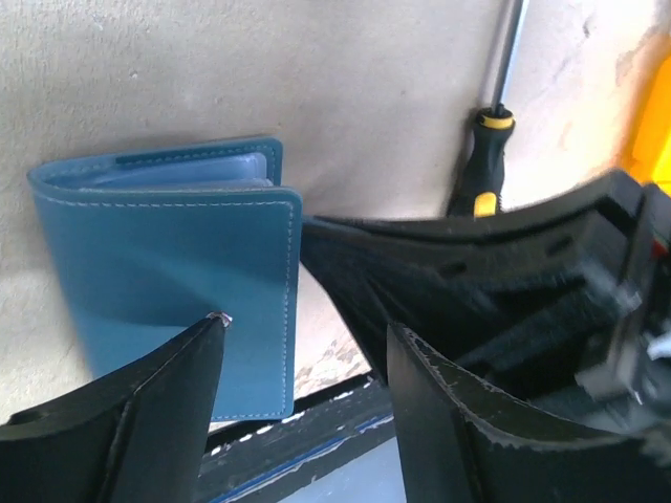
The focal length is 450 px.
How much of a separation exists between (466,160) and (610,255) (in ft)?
0.499

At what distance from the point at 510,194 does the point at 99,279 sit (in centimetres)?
27.1

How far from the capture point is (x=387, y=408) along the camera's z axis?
15.73 inches

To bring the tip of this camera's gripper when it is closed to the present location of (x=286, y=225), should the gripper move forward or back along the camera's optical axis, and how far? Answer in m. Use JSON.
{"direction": "back", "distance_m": 0.022}

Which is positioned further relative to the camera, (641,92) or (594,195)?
(641,92)

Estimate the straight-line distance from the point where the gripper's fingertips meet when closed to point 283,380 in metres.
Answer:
0.027

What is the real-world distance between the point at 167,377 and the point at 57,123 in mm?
78

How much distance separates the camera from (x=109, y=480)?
0.225ft

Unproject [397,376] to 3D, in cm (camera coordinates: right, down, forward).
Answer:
(1.7, 3.5, 12.5)

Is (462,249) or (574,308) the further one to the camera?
(462,249)

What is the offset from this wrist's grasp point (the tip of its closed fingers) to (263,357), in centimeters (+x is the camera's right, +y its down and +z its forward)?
(-1.4, 1.1, 0.6)

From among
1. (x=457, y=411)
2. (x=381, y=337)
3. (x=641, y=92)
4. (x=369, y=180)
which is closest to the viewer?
(x=457, y=411)

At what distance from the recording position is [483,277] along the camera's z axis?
0.434 feet

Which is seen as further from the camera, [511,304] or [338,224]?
[338,224]

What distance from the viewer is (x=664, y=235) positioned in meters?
0.128

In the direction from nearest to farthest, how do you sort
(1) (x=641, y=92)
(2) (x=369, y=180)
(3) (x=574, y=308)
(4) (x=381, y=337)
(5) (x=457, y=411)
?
(5) (x=457, y=411) → (3) (x=574, y=308) → (4) (x=381, y=337) → (2) (x=369, y=180) → (1) (x=641, y=92)

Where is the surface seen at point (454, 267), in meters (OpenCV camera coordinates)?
(0.038, 0.005, 0.143)

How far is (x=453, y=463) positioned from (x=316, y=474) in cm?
34.7

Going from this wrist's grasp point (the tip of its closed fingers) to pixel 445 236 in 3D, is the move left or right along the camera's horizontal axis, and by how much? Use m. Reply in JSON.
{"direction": "right", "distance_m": 0.049}

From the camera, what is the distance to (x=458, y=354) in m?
0.151

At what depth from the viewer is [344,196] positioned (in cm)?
21.0

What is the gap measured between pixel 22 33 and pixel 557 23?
23.8cm

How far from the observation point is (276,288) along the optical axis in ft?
0.453

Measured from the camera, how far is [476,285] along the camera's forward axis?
134mm

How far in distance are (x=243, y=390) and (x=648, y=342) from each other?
123 millimetres

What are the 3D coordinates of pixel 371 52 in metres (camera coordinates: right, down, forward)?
(0.014, -0.076, 0.172)

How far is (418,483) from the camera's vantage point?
0.325 ft
